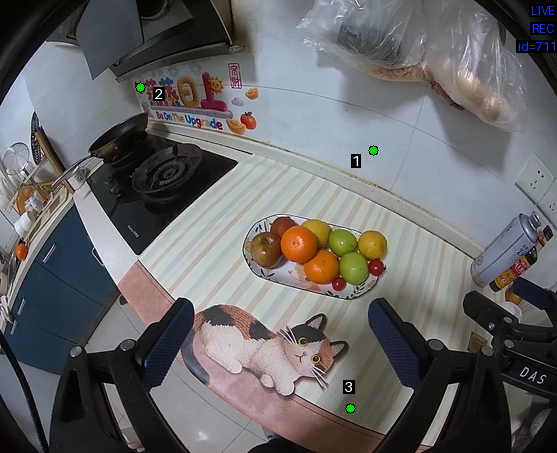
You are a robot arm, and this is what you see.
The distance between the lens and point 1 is 42.7 cm.
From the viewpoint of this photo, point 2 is 68.9 cm away.
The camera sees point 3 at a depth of 26.4 cm.
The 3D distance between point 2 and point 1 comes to 108.1 cm.
